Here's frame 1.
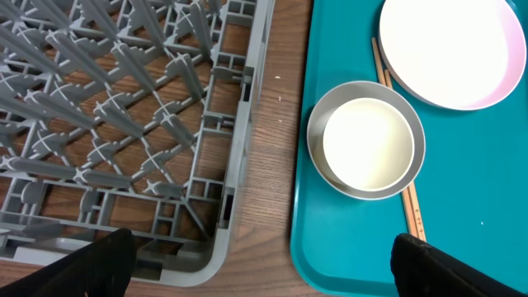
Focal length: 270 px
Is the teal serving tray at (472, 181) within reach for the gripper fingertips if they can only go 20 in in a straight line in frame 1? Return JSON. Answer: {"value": true}
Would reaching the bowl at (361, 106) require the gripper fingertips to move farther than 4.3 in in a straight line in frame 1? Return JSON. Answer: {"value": true}
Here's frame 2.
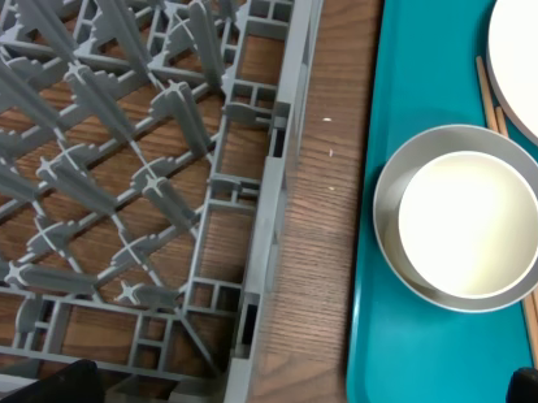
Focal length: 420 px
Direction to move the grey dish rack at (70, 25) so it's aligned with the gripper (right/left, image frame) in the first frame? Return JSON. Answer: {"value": "right"}
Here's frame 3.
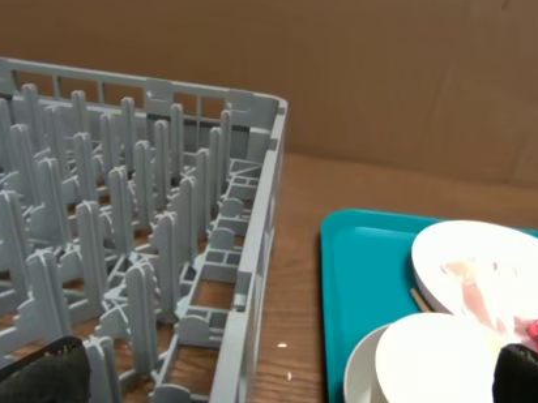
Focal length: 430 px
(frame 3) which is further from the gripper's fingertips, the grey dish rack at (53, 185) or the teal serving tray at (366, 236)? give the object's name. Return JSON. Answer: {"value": "teal serving tray"}
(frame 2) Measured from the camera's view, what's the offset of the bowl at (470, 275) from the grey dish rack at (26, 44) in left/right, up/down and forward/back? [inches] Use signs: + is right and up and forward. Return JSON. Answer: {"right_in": 10.9, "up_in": -6.0, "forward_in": -2.9}
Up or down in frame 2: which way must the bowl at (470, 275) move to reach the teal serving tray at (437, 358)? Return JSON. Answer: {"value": "down"}
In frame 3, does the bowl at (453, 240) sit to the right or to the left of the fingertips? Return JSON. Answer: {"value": "right"}
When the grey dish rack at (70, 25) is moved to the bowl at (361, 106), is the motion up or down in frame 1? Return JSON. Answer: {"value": "down"}
